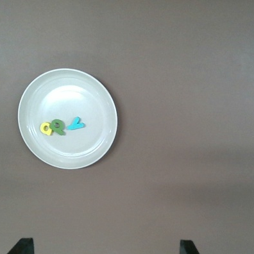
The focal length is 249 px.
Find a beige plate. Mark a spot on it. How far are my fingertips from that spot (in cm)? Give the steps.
Where the fingertips would meet: at (109, 245), depth ≈ 16.4 cm
Beige plate: at (68, 96), depth ≈ 49.9 cm
Forward = object depth − fingertip depth = 49.9 − 16.4 = 33.5 cm
Right of the fingertips ≈ -10.4 cm
Down from the fingertips ≈ -17.7 cm
Straight-line distance = √(forward² + right² + down²) = √(33.5² + (-10.4)² + (-17.7)²) = 39.3 cm
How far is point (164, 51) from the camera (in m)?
0.48
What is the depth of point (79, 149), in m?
0.52
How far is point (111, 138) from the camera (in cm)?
50.1
